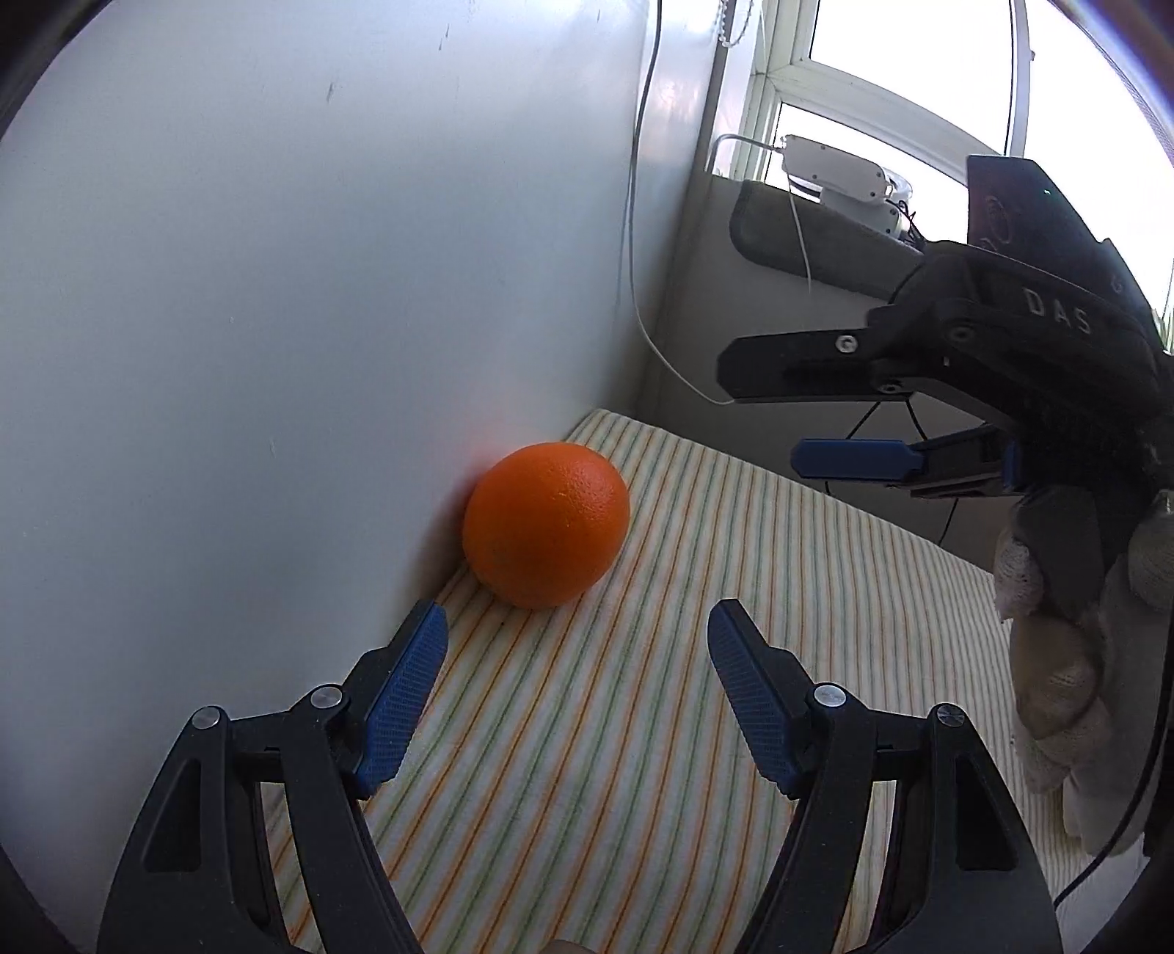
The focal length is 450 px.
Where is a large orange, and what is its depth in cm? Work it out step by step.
Location: (548, 511)
Edges: (484, 584), (607, 461)
Size in pixels = sqrt((607 - 484)^2 + (584 - 461)^2) = 174 px
Actual size: about 7.0 cm
Distance = focal length * actual size / size in pixels = 450 * 7.0 / 174 = 18.1 cm
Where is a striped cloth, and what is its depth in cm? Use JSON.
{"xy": [577, 789], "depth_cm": 12.7}
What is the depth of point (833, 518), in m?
0.261
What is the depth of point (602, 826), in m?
0.117
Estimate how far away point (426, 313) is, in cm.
12.7
